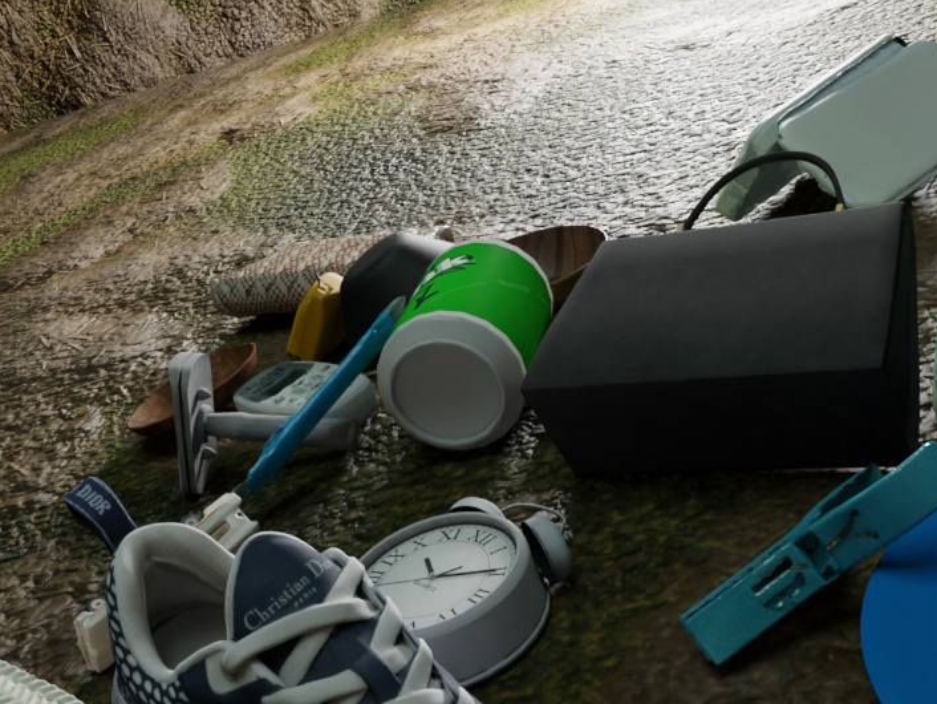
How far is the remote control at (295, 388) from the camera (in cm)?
82.0
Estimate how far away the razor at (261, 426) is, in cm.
76.1
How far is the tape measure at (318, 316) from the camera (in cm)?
91.1
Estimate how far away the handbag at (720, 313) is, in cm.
63.9
